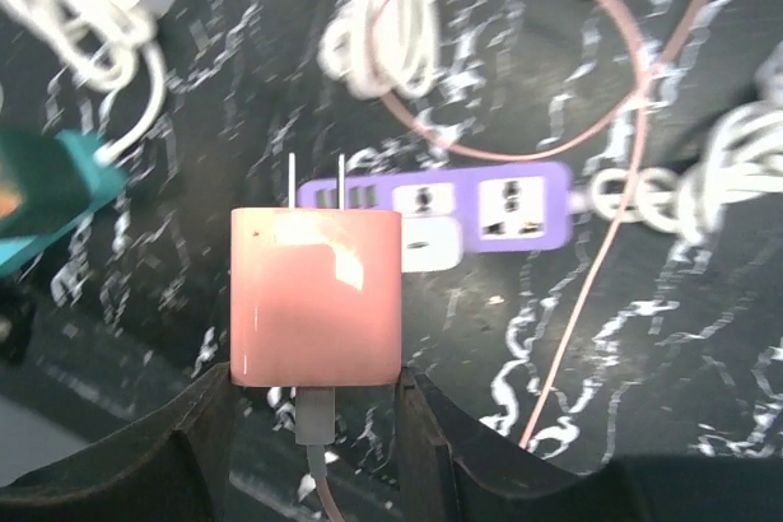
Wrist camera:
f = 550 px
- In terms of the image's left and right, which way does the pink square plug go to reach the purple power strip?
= right
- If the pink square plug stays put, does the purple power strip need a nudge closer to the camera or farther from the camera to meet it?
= closer
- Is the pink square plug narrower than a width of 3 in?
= yep
